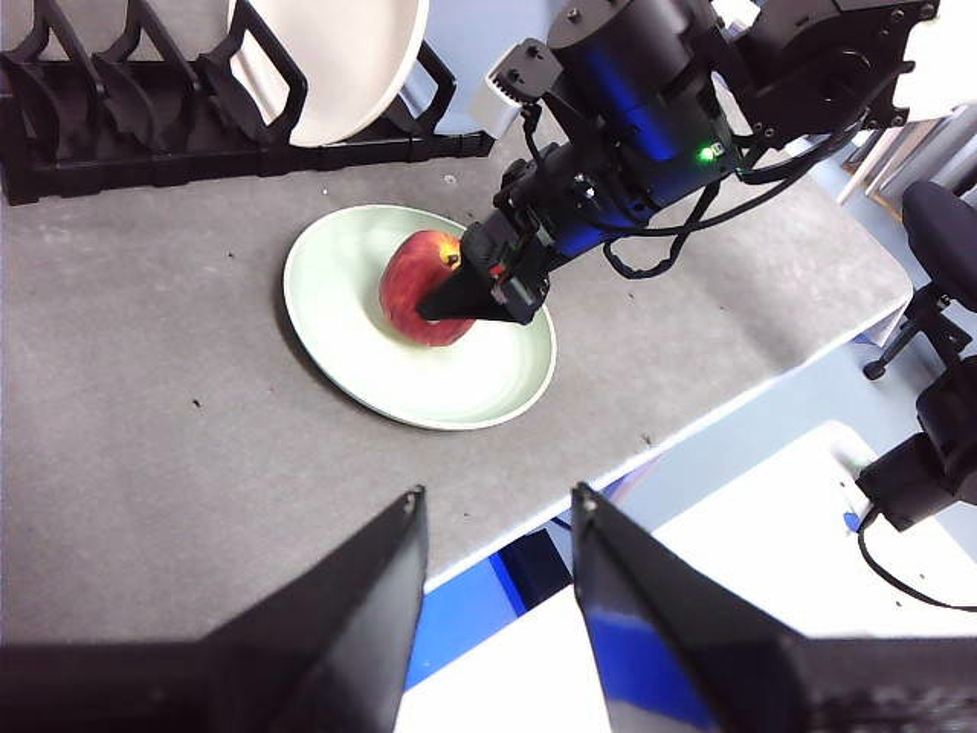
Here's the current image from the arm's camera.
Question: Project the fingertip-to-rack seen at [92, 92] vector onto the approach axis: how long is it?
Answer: 0.333 metres more.

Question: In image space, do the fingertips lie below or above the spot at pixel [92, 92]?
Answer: In the frame, the fingertips are below the spot at pixel [92, 92].

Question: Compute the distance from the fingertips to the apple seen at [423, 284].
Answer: 0.317 metres.

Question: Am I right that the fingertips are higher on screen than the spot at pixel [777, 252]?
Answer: No.

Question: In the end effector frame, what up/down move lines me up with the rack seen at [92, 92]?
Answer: About 0.080 metres up.

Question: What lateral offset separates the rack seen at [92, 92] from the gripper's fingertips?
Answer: Just about 0.244 metres to the left.

